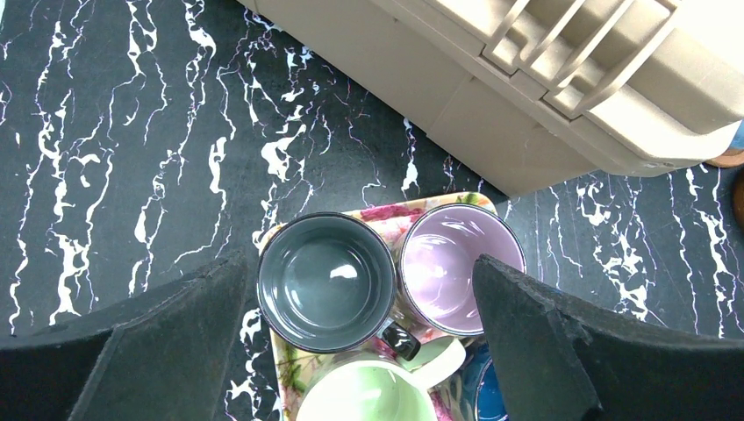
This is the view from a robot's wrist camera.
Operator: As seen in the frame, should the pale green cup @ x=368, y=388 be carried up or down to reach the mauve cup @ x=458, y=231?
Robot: up
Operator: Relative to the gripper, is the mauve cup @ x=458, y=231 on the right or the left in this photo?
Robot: right
